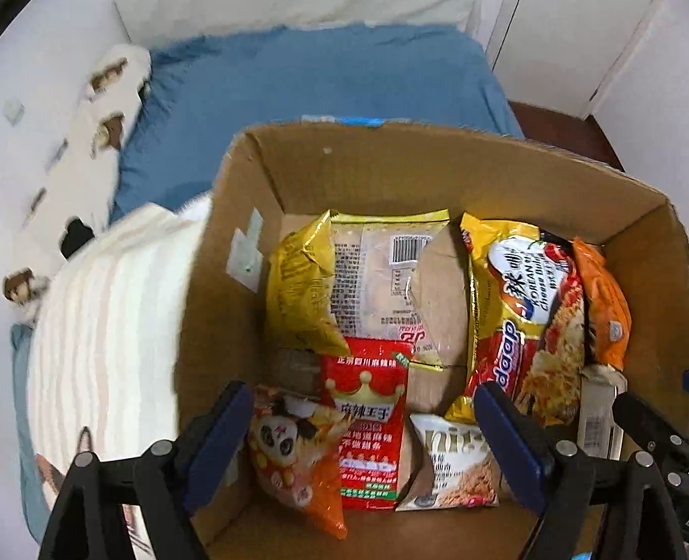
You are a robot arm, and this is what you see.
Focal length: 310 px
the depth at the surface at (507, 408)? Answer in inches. The depth is 3 in.
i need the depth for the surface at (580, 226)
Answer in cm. The surface at (580, 226) sits about 21 cm away.
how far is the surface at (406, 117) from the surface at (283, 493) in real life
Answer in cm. Around 85 cm.
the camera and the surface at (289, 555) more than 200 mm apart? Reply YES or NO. NO
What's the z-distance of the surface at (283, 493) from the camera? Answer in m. That's 0.15 m.
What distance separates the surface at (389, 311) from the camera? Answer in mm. Approximately 191 mm.
